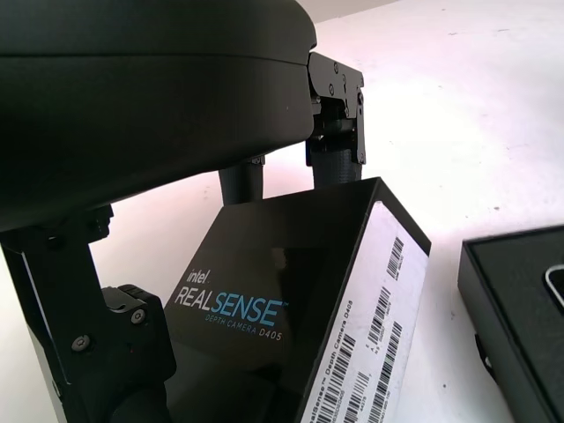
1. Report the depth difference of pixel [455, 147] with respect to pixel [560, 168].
Approximately 1.5 in
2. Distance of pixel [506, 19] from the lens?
Approximately 13.4 in
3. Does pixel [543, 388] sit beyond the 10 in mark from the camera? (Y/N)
N
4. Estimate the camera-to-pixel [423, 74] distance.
Approximately 12.9 in
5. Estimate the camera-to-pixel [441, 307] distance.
Approximately 7.5 in
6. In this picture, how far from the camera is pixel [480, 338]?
Approximately 6.8 in
